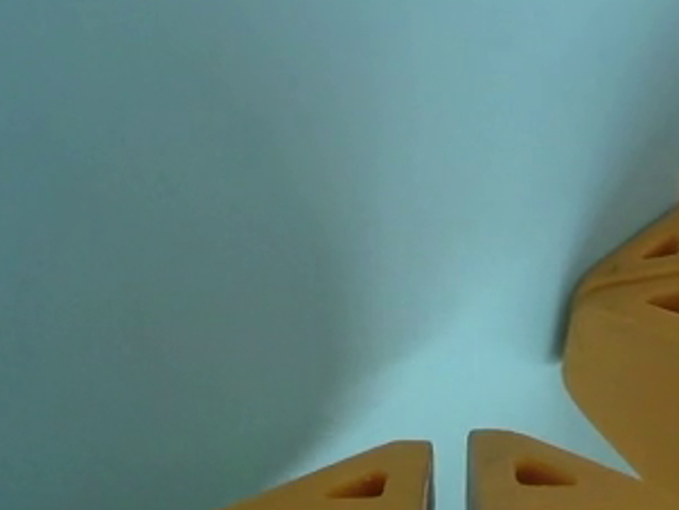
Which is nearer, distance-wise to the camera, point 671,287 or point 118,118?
point 118,118

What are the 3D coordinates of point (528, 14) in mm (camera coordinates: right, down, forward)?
(21, -26, 93)

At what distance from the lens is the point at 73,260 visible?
75 mm

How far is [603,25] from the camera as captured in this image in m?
0.101

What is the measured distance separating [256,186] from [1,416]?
0.093ft

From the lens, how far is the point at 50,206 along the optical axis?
0.235ft

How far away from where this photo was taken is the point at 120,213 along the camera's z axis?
76mm

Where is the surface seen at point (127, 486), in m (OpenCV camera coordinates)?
(-0.020, 0.022, 0.090)

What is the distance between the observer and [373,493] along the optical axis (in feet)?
0.276

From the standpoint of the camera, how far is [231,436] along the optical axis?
3.73 inches

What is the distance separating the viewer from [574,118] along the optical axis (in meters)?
0.106

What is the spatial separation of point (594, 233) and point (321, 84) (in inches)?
2.14

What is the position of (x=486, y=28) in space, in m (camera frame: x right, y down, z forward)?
(0.015, -0.024, 0.090)

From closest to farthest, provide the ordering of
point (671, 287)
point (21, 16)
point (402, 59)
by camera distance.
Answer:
point (21, 16)
point (402, 59)
point (671, 287)

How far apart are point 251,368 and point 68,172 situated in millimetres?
30

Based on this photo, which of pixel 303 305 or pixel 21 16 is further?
pixel 303 305

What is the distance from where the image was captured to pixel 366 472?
85 mm

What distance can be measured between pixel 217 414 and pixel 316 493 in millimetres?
16

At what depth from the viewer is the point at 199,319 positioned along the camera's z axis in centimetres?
8.5

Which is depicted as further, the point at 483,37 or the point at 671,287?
the point at 671,287

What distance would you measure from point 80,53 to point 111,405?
33mm

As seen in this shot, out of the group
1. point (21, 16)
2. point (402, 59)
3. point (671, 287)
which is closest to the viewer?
point (21, 16)

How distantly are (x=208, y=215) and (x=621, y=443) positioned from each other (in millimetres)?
68
